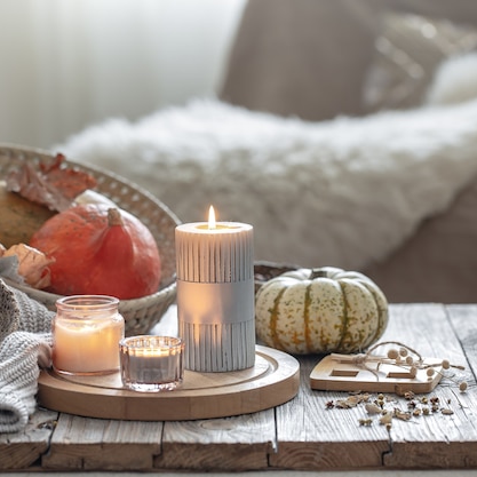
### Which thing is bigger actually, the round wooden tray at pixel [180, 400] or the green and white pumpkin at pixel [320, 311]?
round wooden tray

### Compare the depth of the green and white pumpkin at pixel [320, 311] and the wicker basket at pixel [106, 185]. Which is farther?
wicker basket

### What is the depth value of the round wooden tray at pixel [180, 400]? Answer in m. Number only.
1.42

